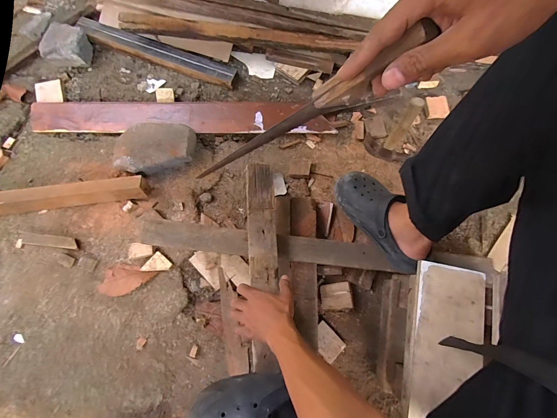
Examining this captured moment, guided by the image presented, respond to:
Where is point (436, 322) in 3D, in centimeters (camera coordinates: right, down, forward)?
(25.0, 17.9, 45.5)

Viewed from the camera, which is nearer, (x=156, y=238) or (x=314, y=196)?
(x=156, y=238)

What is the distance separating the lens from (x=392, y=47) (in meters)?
0.228

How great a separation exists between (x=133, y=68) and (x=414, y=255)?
38.69 inches

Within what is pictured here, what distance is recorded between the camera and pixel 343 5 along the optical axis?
86.1cm

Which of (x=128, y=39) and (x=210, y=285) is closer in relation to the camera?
(x=210, y=285)

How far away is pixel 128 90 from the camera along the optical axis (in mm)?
907

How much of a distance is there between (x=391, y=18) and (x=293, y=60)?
0.730 m

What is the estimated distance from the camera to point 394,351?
0.624 metres

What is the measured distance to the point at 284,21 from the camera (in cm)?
84.7

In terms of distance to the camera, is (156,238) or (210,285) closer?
(156,238)

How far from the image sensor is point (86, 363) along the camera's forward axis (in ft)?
2.240

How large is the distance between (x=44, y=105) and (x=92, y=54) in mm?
227

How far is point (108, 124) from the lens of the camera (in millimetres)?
833

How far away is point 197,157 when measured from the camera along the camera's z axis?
829mm

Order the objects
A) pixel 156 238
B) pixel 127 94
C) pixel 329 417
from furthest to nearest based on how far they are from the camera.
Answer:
pixel 127 94 > pixel 156 238 > pixel 329 417

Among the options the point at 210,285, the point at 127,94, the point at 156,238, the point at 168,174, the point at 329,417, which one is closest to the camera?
the point at 329,417

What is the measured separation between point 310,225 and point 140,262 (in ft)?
1.462

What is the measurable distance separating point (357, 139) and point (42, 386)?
1001mm

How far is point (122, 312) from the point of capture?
710 millimetres

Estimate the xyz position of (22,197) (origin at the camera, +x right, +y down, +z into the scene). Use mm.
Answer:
(-656, -29, 739)

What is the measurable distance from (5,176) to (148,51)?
21.68 inches

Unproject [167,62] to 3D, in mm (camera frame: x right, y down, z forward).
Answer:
(-342, -453, 890)
